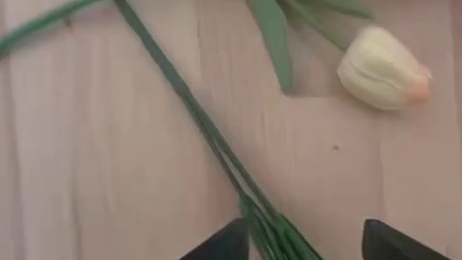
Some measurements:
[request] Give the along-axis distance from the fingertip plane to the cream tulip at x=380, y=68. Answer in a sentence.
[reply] The gripper's remaining advance to be level with the cream tulip at x=380, y=68 is 3.3 in.
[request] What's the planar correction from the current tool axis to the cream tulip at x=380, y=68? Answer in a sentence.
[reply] The alignment correction needed for the cream tulip at x=380, y=68 in gripper coordinates is 1.7 in right and 1.8 in up.
